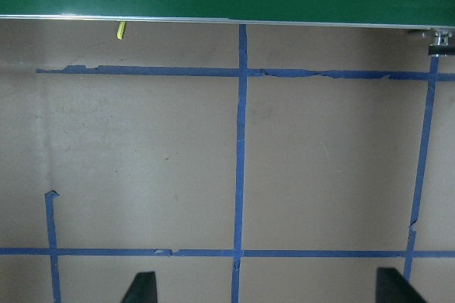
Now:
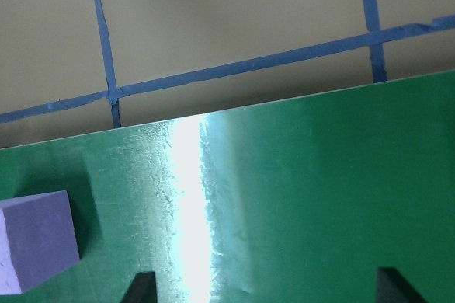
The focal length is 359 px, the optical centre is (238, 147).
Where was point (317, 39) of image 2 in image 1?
out of view
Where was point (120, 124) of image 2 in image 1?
out of view
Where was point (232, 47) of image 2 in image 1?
out of view
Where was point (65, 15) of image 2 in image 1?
out of view
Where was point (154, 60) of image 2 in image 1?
out of view
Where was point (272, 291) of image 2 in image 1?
[151, 1]
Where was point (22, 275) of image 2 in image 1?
out of view
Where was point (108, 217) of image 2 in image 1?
out of view
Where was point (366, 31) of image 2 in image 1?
out of view
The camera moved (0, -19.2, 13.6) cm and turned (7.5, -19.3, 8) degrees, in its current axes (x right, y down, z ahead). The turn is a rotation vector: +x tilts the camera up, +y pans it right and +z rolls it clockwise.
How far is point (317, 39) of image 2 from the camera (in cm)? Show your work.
Same point in image 1: out of view, so can't triangulate
Depth by eye ≈ 29.4 cm
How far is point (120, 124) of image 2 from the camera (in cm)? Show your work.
Same point in image 1: out of view, so can't triangulate
Depth by eye ≈ 35.2 cm
